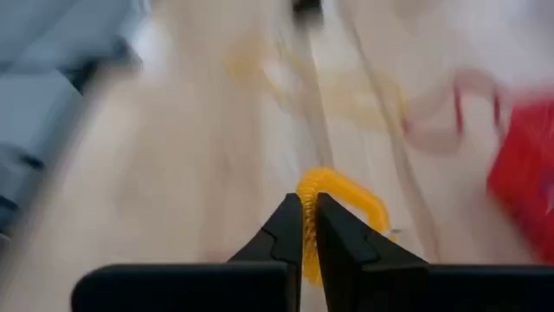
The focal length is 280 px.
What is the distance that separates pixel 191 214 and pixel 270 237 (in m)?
0.101

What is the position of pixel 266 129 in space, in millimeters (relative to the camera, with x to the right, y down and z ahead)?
(-8, -19, 194)

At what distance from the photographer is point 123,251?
14.7cm

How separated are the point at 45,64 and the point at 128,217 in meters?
0.202

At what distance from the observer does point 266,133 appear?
191 millimetres

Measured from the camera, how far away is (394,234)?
0.476 feet

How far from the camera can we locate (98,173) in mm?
178

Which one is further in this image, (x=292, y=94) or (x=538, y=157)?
(x=292, y=94)

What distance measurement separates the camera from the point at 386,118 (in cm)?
19.5

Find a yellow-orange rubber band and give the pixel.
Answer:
[358,195]

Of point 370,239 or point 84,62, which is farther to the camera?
point 84,62

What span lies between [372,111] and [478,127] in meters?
0.069

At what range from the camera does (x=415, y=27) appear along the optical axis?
26.2 centimetres

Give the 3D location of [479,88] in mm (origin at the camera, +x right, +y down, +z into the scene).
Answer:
(150, -51, 208)

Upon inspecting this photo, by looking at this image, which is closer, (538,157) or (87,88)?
(538,157)

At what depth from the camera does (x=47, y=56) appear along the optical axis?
0.264m

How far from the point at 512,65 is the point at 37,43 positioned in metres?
0.435

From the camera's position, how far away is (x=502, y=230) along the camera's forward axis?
144 millimetres
